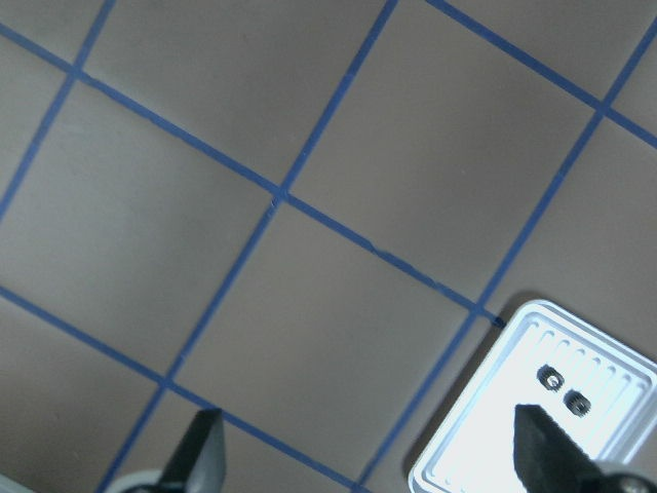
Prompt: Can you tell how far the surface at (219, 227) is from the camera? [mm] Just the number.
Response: 490

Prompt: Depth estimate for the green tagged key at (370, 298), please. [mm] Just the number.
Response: no green tagged key visible

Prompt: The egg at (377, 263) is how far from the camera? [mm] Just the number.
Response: not visible

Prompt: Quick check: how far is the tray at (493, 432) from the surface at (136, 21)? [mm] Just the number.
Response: 560

